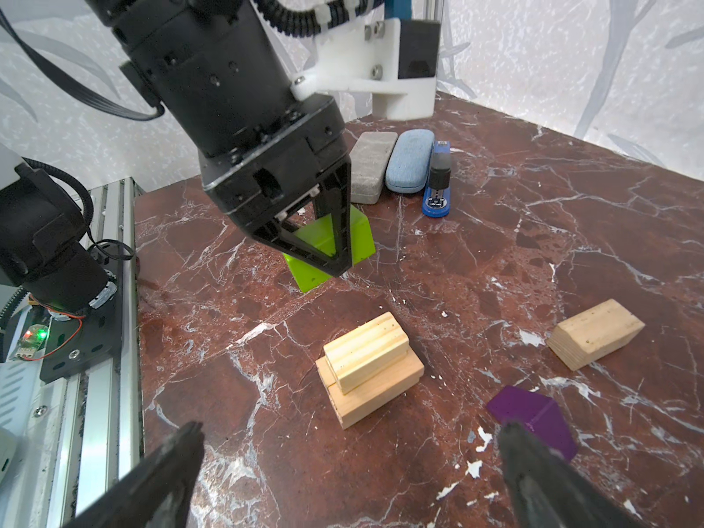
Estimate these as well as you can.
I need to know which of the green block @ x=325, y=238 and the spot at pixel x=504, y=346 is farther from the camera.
The spot at pixel x=504, y=346
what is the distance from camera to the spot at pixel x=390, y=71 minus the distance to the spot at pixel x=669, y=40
-9.8 inches
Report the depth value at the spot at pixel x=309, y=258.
7.3 inches
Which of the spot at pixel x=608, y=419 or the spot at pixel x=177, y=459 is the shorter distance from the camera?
The spot at pixel x=177, y=459
